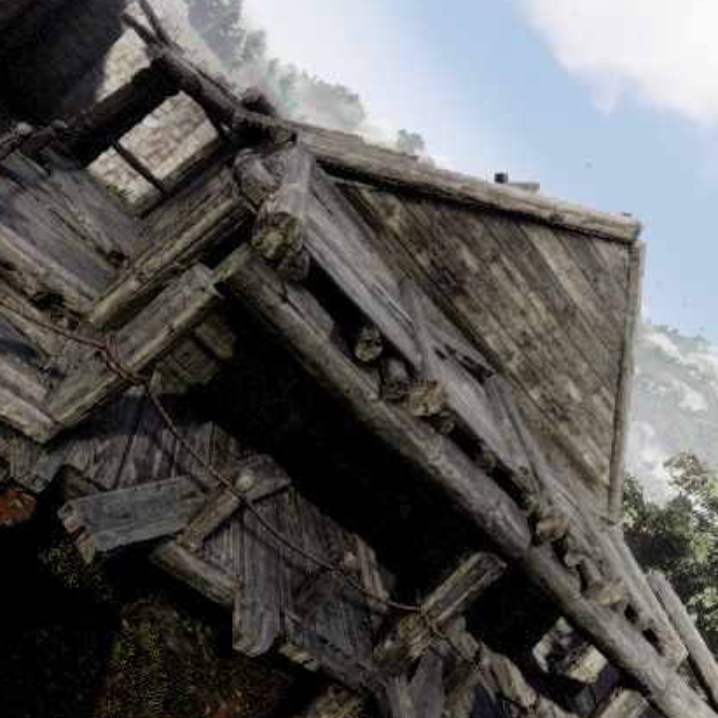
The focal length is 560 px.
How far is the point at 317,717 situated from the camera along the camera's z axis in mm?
6747

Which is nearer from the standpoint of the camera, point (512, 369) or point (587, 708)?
point (512, 369)

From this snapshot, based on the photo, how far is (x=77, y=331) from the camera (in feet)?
19.4

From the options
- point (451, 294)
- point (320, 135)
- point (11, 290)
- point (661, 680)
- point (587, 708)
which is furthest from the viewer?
point (587, 708)

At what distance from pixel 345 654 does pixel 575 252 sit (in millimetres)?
6001

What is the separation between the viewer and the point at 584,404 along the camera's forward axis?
9.32 m

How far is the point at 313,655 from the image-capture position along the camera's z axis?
5.71 metres

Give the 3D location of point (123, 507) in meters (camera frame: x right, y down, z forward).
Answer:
(-1.95, 1.20, 4.74)

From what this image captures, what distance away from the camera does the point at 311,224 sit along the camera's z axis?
18.0 ft

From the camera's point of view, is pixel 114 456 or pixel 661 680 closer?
pixel 114 456

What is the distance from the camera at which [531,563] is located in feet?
22.8

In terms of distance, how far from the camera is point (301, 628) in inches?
232

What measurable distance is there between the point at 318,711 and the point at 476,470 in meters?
3.26

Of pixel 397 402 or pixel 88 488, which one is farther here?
pixel 397 402

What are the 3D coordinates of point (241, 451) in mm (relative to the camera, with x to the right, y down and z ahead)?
(-1519, 1155, 7402)

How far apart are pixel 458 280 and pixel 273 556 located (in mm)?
4333

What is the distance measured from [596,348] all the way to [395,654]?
528 cm

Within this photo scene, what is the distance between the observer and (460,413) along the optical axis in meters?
5.96

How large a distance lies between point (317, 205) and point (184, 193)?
17.7 ft

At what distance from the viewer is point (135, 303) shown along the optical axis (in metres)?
6.27

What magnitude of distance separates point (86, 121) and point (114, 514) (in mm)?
7949

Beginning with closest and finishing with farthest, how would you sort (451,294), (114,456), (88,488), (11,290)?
(88,488) → (114,456) → (11,290) → (451,294)

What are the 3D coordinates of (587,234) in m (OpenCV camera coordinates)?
(3.31, -1.83, 8.02)
